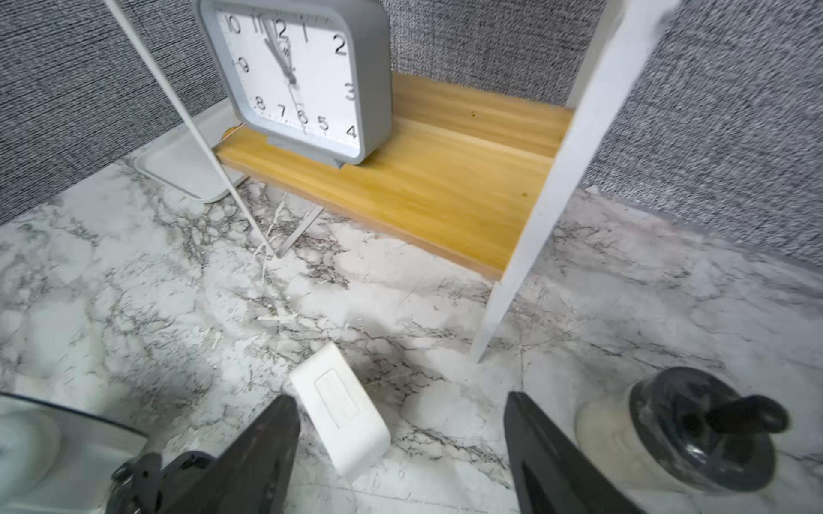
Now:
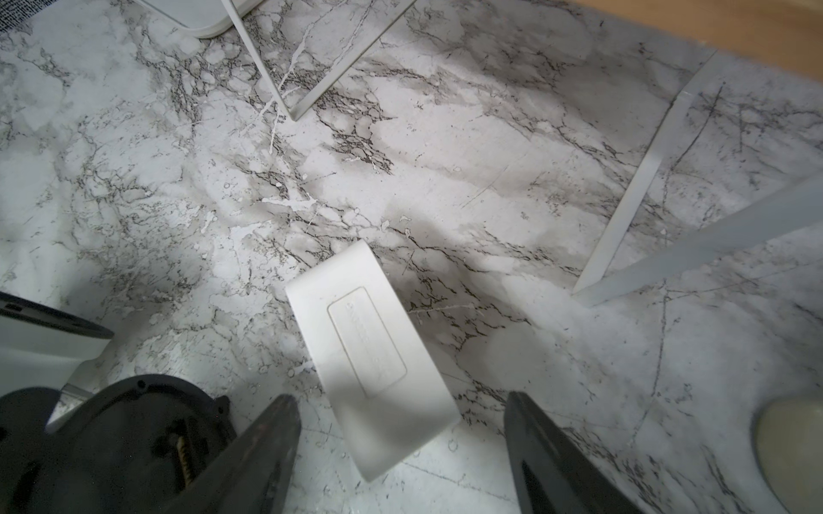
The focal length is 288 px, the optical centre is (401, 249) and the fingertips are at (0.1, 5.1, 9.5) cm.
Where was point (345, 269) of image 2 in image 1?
[323, 360]
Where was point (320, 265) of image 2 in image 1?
[305, 360]
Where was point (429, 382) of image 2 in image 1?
[371, 414]
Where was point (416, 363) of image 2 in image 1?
[364, 405]
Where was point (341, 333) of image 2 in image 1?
[323, 395]
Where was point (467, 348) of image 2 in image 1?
[405, 404]
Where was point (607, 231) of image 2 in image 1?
[485, 312]
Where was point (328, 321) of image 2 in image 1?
[315, 390]
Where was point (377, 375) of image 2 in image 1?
[343, 415]
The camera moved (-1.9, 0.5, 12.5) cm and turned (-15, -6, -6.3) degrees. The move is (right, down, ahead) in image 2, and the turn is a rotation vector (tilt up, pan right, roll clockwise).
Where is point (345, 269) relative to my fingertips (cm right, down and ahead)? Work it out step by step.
Match in image 1: (323, 360)
Lens distortion: small
Corrected for the turn = (323, 360) rotated by (15, 6, 6.3) degrees = (351, 272)
Parallax in x = 351 - 345 = 6 px, too small to triangulate
Estimated depth: about 12.5 cm
Right of the camera = (x - centre x) * depth / focal length = (345 - 401) * 12.5 / 288 = -2.4 cm
Down from the camera = (y - centre y) * depth / focal length = (269 - 249) * 12.5 / 288 = 0.9 cm
From the fingertips = (right, down, depth) - fingertips = (-2.4, 0.9, 12.5) - (0.1, 5.1, 9.5) = (-2.5, -4.2, 3.0) cm
Would the fingertips close on that exact spot? no
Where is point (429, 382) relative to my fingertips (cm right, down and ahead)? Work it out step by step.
Match in image 1: (371, 414)
Lens distortion: small, but non-square pixels can throw off triangulation
Estimated depth: about 10.7 cm
Right of the camera: about 1.0 cm
Down from the camera: about 4.6 cm
From the fingertips = (right, down, depth) - fingertips = (1.0, 4.6, 10.7) - (0.1, 5.1, 9.5) = (0.9, -0.5, 1.2) cm
Would the fingertips close on that exact spot? maybe
